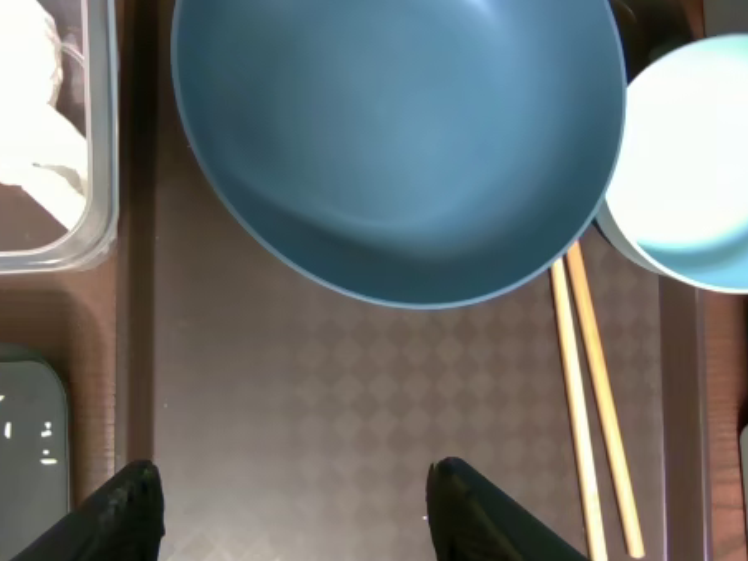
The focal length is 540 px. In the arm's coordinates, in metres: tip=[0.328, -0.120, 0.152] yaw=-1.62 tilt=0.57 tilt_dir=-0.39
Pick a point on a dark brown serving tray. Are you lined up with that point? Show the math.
Dark brown serving tray: at (298, 393)
Going straight down, the gripper lands at: (221, 394)
Offset right in the image ≈ 0.036 m
Offset up in the image ≈ 0.000 m
Image right, in the arm's axes = (cos(yaw), sin(yaw)) = (cos(-1.62), sin(-1.62)) = (-0.049, -0.999)
Image up, in the arm's axes = (-sin(yaw), cos(yaw)) = (0.999, -0.049)
Move = offset right × image right + offset up × image up = 0.036 × (-0.049, -0.999) + 0.000 × (0.999, -0.049) = (-0.002, -0.036) m
New position = tip + move = (0.328, -0.120) + (-0.002, -0.036) = (0.326, -0.156) m
Distance to move = √((-0.002)² + (-0.036)²) = 0.036 m
Lined up (within 0.02 m)? 0.036 ≥ 0.02, so no
